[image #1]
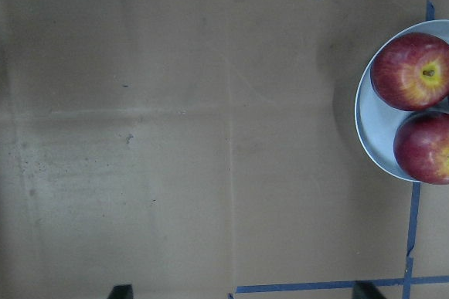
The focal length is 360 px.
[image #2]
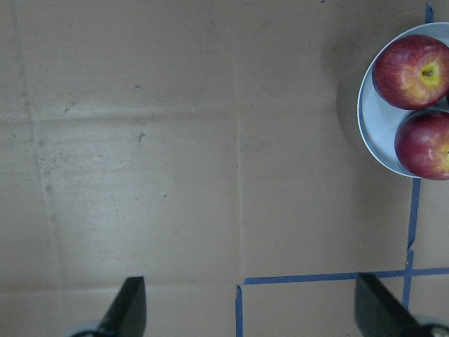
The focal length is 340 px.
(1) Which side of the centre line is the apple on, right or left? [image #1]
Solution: right
